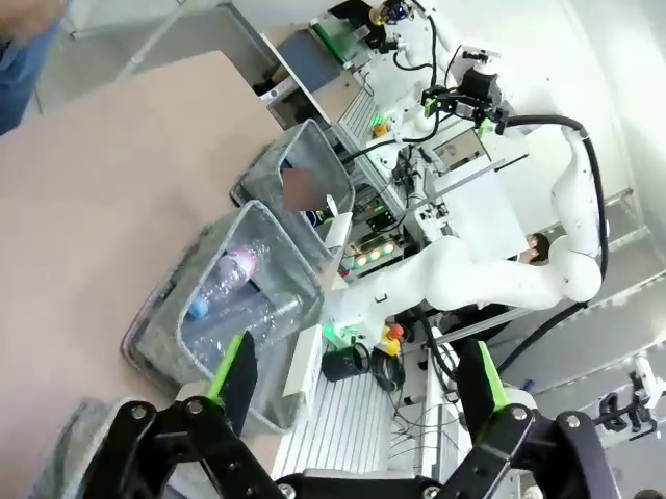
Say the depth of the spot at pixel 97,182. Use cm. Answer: 42.6 cm.
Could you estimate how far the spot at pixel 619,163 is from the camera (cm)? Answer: 274.3 cm.
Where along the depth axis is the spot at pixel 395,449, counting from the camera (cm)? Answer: 94.6 cm.
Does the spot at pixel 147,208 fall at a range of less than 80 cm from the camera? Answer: Yes.
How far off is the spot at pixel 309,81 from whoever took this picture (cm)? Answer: 143.5 cm.
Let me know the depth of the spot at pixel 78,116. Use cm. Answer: 42.0 cm.
